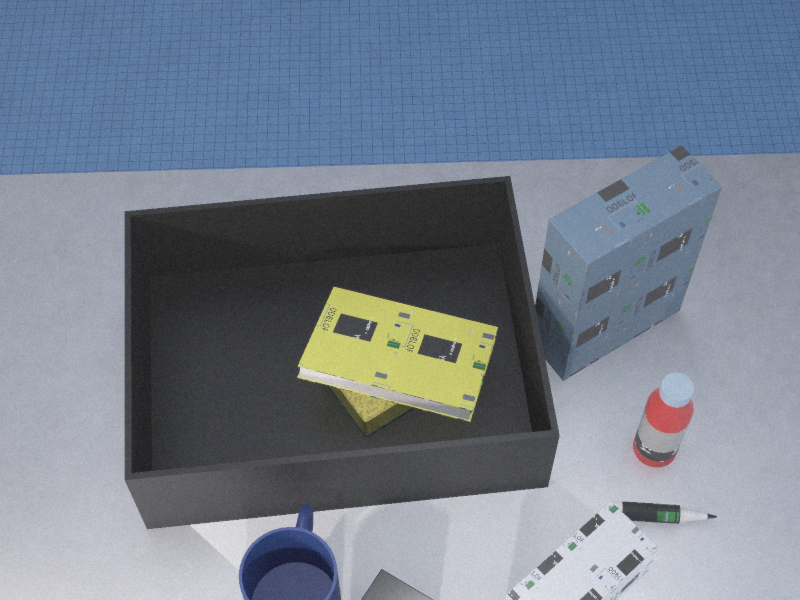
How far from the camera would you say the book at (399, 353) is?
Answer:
~132 cm.
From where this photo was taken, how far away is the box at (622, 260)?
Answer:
~123 cm.
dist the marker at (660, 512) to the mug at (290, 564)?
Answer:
~36 cm.
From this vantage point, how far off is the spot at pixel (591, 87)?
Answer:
~244 cm.
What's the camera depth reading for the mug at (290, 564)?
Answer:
~128 cm.
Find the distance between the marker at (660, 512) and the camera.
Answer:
~129 cm.
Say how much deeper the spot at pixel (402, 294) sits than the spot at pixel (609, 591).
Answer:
~24 cm.
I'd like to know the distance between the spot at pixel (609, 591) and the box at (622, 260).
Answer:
~30 cm.
